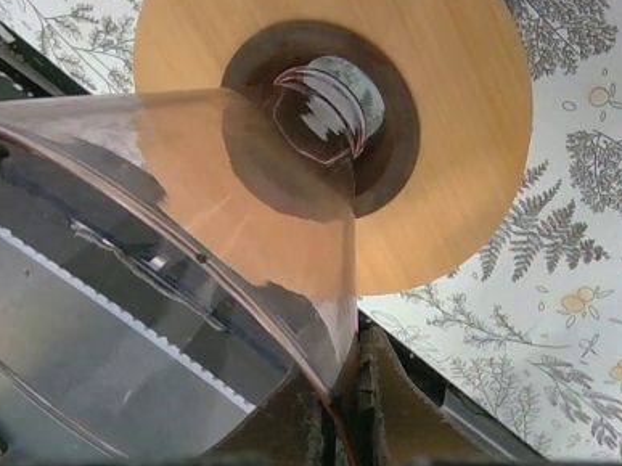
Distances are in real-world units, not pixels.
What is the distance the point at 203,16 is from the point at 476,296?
0.820ft

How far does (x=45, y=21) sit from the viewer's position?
0.375 meters

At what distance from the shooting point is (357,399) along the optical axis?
0.100 metres

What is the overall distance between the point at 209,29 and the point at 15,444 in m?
0.631

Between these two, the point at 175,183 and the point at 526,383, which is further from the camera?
the point at 526,383

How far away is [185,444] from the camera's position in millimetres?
171

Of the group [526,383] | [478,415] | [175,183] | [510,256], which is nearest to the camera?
[175,183]

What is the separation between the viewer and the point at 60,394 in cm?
17.1

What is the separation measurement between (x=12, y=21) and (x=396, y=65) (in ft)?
0.993

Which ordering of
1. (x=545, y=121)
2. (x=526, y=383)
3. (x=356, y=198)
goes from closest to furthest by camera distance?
(x=356, y=198)
(x=545, y=121)
(x=526, y=383)

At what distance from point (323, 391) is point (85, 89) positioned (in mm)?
340

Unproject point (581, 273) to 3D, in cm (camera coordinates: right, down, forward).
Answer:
(14.9, 2.3, 33.7)

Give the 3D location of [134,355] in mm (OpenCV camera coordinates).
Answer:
(-49, 35, 179)

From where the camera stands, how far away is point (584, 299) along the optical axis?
345 mm

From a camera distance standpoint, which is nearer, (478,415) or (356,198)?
(356,198)

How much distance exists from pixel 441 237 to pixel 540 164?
0.496 ft

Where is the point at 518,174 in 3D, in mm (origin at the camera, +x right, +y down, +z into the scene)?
(57, -16, 169)

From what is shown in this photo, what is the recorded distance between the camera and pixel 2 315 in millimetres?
161

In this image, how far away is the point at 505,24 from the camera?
0.498 ft

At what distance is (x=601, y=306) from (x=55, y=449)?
1.820ft

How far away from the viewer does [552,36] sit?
0.281 m

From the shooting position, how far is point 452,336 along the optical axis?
39.2cm
